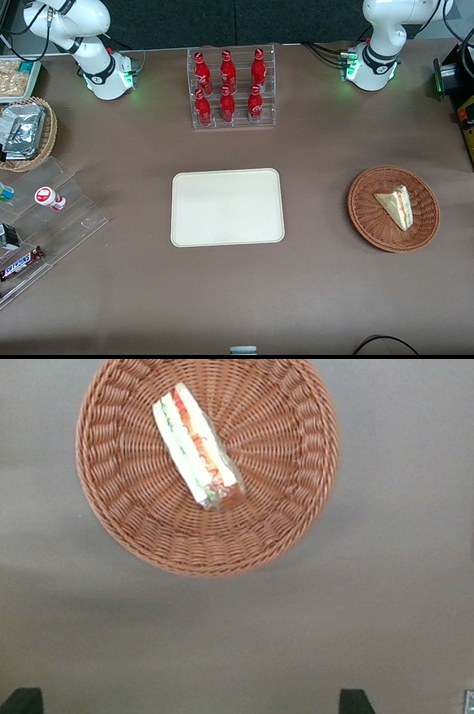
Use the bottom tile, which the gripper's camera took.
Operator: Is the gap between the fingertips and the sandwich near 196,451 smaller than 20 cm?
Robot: No
